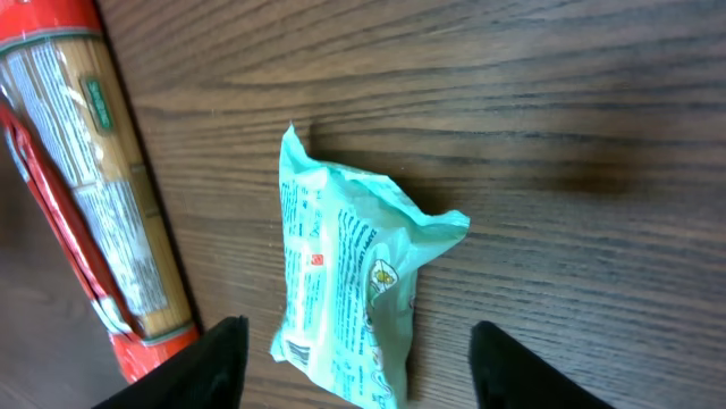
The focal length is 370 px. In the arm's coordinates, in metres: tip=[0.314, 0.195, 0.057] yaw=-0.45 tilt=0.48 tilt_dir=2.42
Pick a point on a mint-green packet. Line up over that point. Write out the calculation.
Mint-green packet: pixel (361, 236)
Spot straight below the gripper: (401, 284)
Offset right in the image: about -0.015 m
Offset up in the image: about 0.014 m
Image right, in the arm's axes = (cos(yaw), sin(yaw)) = (cos(-0.45), sin(-0.45)) = (0.900, -0.435)
Image up, in the arm's axes = (-sin(yaw), cos(yaw)) = (0.435, 0.900)
Move = offset right * image right + offset up * image up = -0.015 * (0.900, -0.435) + 0.014 * (0.435, 0.900) = (-0.007, 0.019) m
New position = tip + move = (0.314, 0.195) + (-0.007, 0.019) = (0.307, 0.214) m
Distance to move = sqrt((-0.007)^2 + 0.019^2) = 0.02025 m
Lined up before the move (within 0.02 m)? 0.02025 >= 0.02, so no
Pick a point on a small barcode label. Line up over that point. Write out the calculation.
Small barcode label: pixel (298, 351)
Spot straight below the gripper: (401, 284)
Offset right in the image: about -0.054 m
Offset up in the image: about -0.057 m
Image right, in the arm's axes = (cos(yaw), sin(yaw)) = (cos(-0.45), sin(-0.45)) = (0.900, -0.435)
Image up, in the arm's axes = (-sin(yaw), cos(yaw)) = (0.435, 0.900)
Move = offset right * image right + offset up * image up = -0.054 * (0.900, -0.435) + (-0.057) * (0.435, 0.900) = (-0.073, -0.028) m
New position = tip + move = (0.314, 0.195) + (-0.073, -0.028) = (0.241, 0.167) m
Distance to move = sqrt((-0.073)^2 + (-0.028)^2) = 0.078 m
Lined up before the move (within 0.02 m)? 0.078 >= 0.02, so no
